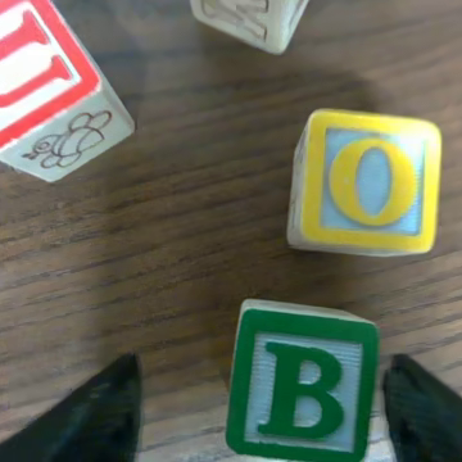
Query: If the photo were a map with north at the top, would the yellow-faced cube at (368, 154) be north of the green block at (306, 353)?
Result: Yes.
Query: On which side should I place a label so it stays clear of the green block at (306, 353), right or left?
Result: Left.
